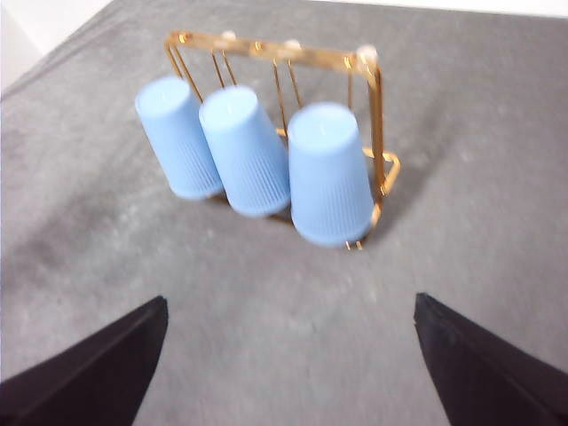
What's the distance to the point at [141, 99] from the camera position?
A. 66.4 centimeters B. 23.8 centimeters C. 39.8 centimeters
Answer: C
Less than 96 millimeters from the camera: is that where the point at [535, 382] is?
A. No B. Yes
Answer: B
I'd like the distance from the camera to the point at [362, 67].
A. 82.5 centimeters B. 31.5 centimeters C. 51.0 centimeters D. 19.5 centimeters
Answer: B
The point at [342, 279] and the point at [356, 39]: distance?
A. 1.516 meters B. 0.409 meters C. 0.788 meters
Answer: B
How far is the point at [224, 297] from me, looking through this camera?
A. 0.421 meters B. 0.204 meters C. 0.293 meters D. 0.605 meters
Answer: A
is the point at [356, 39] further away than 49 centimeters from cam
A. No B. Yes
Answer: B
